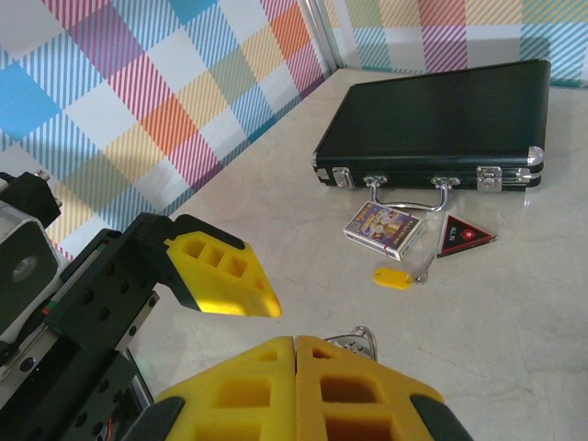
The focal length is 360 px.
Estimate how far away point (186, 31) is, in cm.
67.3
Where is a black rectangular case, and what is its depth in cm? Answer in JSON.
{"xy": [433, 120], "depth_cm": 49.2}
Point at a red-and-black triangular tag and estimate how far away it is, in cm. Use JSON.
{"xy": [465, 236], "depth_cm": 42.4}
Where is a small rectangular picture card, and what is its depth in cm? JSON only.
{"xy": [385, 227], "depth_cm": 46.4}
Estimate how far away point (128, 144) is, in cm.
68.0
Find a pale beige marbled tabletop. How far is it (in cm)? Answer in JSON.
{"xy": [514, 304], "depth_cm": 35.9}
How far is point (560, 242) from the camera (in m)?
0.381
